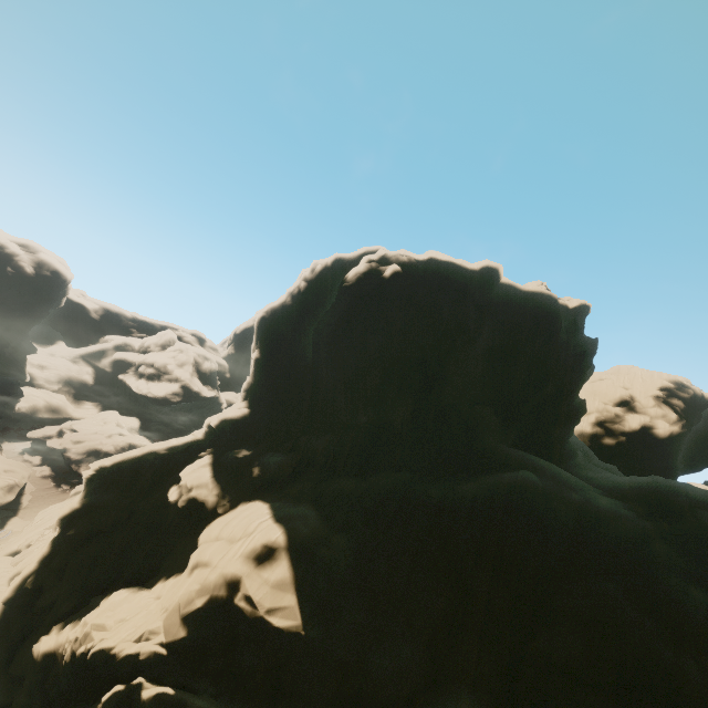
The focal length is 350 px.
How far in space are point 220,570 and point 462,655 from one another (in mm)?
15246

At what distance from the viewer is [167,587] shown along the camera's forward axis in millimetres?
22734

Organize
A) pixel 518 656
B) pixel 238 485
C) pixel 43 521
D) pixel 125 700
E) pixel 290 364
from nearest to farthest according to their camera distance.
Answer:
pixel 125 700
pixel 518 656
pixel 238 485
pixel 290 364
pixel 43 521

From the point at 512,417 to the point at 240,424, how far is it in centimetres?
2552

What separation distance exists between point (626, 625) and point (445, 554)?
10097 mm

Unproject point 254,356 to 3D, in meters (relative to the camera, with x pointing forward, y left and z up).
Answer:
(34.72, 9.71, -0.27)

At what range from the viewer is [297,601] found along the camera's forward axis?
67.3 ft

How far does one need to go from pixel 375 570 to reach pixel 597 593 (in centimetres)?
1291

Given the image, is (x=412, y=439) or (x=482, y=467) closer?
(x=482, y=467)

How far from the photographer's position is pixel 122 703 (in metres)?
18.0

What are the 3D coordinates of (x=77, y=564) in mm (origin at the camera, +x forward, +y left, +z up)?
(26000, 20272, -15478)

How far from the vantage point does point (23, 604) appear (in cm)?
2614

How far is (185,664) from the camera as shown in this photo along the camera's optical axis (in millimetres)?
19812

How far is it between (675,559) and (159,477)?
1434 inches

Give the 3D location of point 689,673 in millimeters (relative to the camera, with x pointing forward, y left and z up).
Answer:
(16531, -15679, -14904)

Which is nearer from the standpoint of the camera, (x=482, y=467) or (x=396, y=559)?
(x=396, y=559)

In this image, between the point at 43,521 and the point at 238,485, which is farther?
the point at 43,521

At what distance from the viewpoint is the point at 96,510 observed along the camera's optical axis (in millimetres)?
28094

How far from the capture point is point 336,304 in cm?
3173

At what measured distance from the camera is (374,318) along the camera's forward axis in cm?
3039

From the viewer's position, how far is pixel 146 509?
2836cm

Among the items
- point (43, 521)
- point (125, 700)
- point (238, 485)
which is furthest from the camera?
point (43, 521)

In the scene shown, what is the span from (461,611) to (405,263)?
26.2 metres
